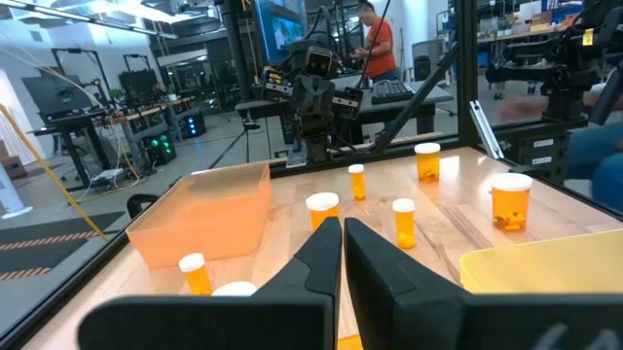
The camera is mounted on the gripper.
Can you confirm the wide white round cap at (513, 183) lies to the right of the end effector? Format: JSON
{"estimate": true}
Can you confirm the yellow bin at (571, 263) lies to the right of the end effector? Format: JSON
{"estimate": true}
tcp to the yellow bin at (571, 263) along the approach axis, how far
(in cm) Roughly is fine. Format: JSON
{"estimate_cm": 14}
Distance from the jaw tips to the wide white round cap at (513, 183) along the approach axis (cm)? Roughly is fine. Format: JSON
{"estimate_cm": 27}
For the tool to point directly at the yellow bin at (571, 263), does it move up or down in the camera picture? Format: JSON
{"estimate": "down"}
